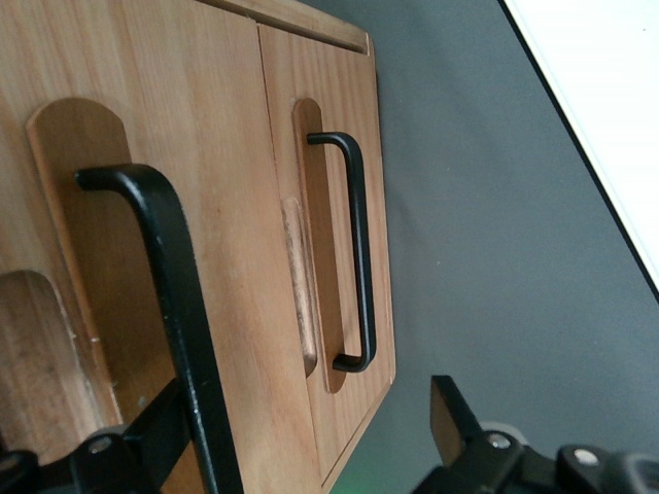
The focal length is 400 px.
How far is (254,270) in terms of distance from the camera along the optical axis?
209mm

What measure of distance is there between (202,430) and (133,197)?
7.9 cm

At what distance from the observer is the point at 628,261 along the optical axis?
304 mm

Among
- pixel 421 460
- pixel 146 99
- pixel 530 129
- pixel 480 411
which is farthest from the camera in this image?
pixel 421 460

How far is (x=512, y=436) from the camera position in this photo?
0.10 m

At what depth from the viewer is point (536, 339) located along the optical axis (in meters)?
0.35

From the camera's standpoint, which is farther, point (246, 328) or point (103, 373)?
point (246, 328)

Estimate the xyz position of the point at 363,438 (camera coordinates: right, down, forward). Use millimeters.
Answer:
(37, 241, 495)

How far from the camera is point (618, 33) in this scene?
0.27 metres

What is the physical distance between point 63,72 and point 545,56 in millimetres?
304

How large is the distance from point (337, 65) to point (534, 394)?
1.116 ft

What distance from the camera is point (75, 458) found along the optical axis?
0.09 metres

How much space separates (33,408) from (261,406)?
11.5 centimetres

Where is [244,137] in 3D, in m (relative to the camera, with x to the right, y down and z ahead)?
(-0.045, -0.055, 0.198)

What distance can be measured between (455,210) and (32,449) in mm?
324

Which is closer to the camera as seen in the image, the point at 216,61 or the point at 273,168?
the point at 216,61

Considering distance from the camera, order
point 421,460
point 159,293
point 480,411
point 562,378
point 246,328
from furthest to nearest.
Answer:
1. point 421,460
2. point 480,411
3. point 562,378
4. point 246,328
5. point 159,293

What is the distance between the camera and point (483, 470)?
8.2cm

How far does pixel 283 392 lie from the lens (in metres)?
0.24

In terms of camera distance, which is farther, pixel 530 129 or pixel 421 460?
pixel 421 460

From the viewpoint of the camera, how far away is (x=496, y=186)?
13.13 inches

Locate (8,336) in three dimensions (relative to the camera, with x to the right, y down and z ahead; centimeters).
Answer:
(-9.8, 2.7, 11.8)

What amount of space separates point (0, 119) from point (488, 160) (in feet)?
1.03
